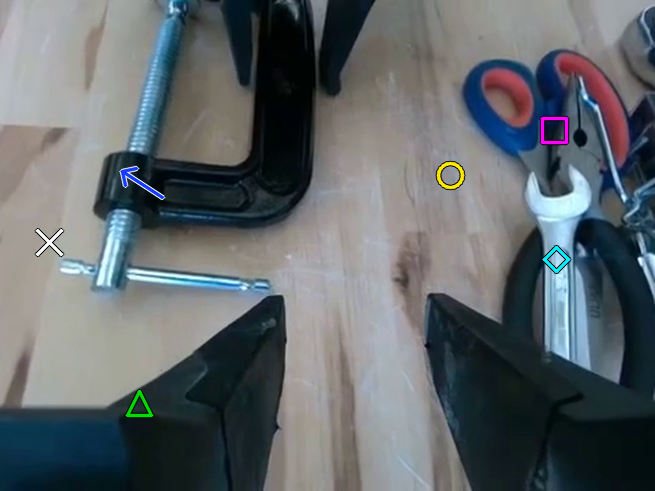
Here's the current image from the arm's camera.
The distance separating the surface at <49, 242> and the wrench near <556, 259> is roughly 20.0 cm.
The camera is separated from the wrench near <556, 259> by 18.0 cm.
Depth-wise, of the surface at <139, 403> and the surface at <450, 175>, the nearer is the surface at <139, 403>.
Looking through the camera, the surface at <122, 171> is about 16.0 cm away.
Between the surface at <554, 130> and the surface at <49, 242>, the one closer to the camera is the surface at <49, 242>.
